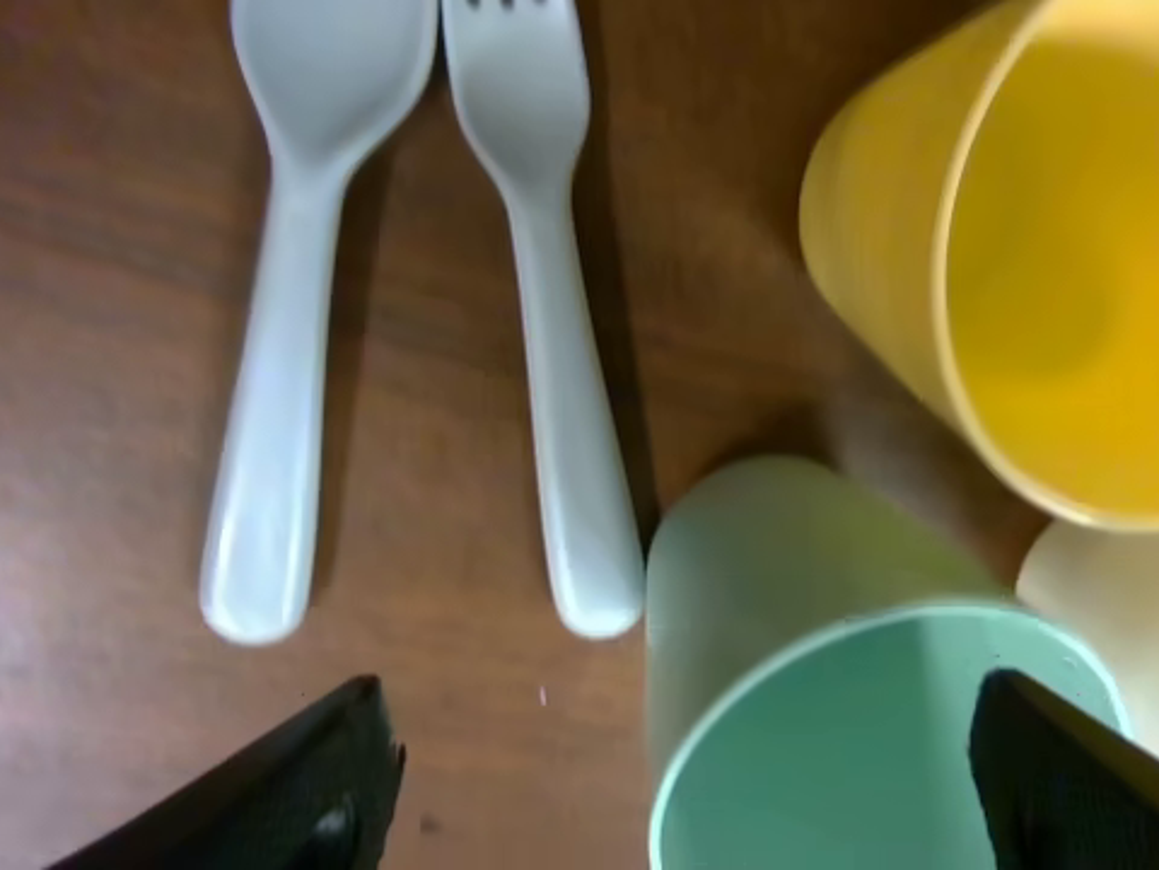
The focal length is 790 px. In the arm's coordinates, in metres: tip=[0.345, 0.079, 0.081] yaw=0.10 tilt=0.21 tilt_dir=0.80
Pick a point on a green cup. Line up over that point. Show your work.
Green cup: pixel (831, 629)
Going straight down, the gripper lands at: (625, 461)
Offset right in the picture ~ 0.021 m
Offset up in the picture ~ 0.005 m (as if seen from straight overhead; perspective puts the point's pixel below the landing spot)
Picture right, in the arm's axes = (cos(yaw), sin(yaw)) = (cos(0.10), sin(0.10)) = (0.995, 0.100)
Picture up, in the arm's axes = (-sin(yaw), cos(yaw)) = (-0.100, 0.995)
Move = offset right * picture right + offset up * picture up = 0.021 * (0.995, 0.100) + 0.005 * (-0.100, 0.995) = (0.020, 0.007) m
New position = tip + move = (0.345, 0.079) + (0.020, 0.007) = (0.365, 0.086) m
Length of the move = sqrt(0.020**2 + 0.007**2) = 0.021 m
Lined up before the move (within 0.02 m)? 0.021 >= 0.02, so no
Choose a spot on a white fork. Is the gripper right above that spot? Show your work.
White fork: pixel (510, 39)
Going straight down, the gripper lands at: (625, 461)
Offset right in the picture ~ -0.021 m
Offset up in the picture ~ 0.085 m
Picture right, in the arm's axes = (cos(yaw), sin(yaw)) = (cos(0.10), sin(0.10)) = (0.995, 0.100)
Picture up, in the arm's axes = (-sin(yaw), cos(yaw)) = (-0.100, 0.995)
Move = offset right * picture right + offset up * picture up = -0.021 * (0.995, 0.100) + 0.085 * (-0.100, 0.995) = (-0.029, 0.082) m
New position = tip + move = (0.345, 0.079) + (-0.029, 0.082) = (0.316, 0.161) m
Length of the move = sqrt((-0.029)**2 + 0.082**2) = 0.087 m
Lined up (within 0.02 m)? 0.087 >= 0.02, so no
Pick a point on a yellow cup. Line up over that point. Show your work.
Yellow cup: pixel (1133, 209)
Going straight down, the gripper lands at: (625, 461)
Offset right in the picture ~ 0.088 m
Offset up in the picture ~ 0.057 m
Picture right, in the arm's axes = (cos(yaw), sin(yaw)) = (cos(0.10), sin(0.10)) = (0.995, 0.100)
Picture up, in the arm's axes = (-sin(yaw), cos(yaw)) = (-0.100, 0.995)
Move = offset right * picture right + offset up * picture up = 0.088 * (0.995, 0.100) + 0.057 * (-0.100, 0.995) = (0.082, 0.066) m
New position = tip + move = (0.345, 0.079) + (0.082, 0.066) = (0.427, 0.145) m
Length of the move = sqrt(0.082**2 + 0.066**2) = 0.105 m
Lined up before the move (within 0.02 m)? 0.105 >= 0.02, so no
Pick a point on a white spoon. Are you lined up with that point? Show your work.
White spoon: pixel (334, 51)
Going straight down, the gripper lands at: (625, 461)
Offset right in the picture ~ -0.051 m
Offset up in the picture ~ 0.083 m
Picture right, in the arm's axes = (cos(yaw), sin(yaw)) = (cos(0.10), sin(0.10)) = (0.995, 0.100)
Picture up, in the arm's axes = (-sin(yaw), cos(yaw)) = (-0.100, 0.995)
Move = offset right * picture right + offset up * picture up = -0.051 * (0.995, 0.100) + 0.083 * (-0.100, 0.995) = (-0.059, 0.077) m
New position = tip + move = (0.345, 0.079) + (-0.059, 0.077) = (0.286, 0.156) m
Length of the move = sqrt((-0.059)**2 + 0.077**2) = 0.097 m
Lined up (within 0.02 m)? 0.097 >= 0.02, so no
